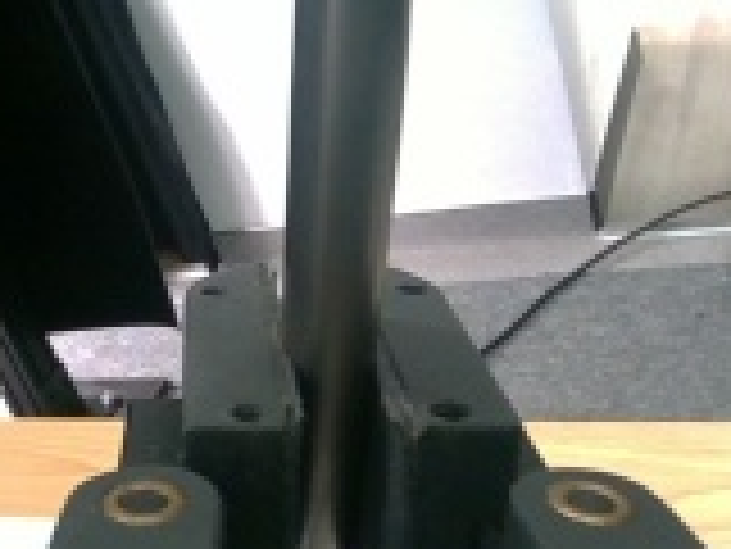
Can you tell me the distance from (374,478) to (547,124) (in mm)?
1694

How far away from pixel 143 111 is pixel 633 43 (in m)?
1.143

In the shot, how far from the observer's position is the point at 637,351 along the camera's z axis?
1.481 meters

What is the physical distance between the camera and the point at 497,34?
5.460 ft

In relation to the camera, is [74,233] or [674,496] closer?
[674,496]

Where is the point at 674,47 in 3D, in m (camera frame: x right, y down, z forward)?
(0.702, -0.526, 2.419)

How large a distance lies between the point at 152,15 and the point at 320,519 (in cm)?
184.3

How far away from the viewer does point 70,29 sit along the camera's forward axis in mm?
1313

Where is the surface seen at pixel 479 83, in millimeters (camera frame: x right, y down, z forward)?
(185, -322, 1721)

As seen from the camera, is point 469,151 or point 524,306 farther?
point 469,151

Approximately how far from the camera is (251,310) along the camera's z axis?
99 millimetres

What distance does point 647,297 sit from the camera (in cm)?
159.4

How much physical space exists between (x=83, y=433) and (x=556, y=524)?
47.8 cm

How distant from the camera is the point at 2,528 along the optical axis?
1.406 feet

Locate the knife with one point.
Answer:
[342, 88]

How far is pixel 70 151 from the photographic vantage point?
1388 millimetres

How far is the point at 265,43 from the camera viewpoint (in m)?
1.786

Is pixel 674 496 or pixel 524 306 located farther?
pixel 524 306
